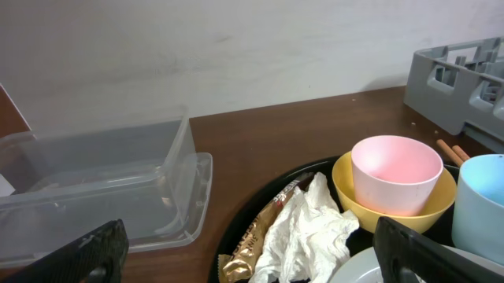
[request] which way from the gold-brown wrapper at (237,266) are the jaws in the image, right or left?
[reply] Right
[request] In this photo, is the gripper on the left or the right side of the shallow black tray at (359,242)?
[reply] Left
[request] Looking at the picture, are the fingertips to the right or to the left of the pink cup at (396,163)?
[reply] Left
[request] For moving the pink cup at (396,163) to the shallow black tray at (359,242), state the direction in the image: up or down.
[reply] Down
